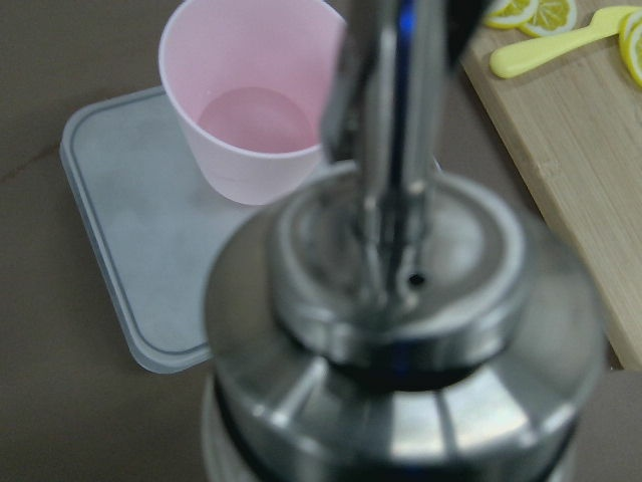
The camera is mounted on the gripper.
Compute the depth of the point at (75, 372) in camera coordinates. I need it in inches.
9.7 inches
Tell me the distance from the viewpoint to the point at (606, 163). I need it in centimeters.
32.3 centimeters
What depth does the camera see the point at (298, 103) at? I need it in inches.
9.1 inches
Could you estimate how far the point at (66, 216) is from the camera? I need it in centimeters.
26.3 centimeters
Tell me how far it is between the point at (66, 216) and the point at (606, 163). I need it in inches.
13.8 inches
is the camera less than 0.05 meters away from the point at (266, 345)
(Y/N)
N
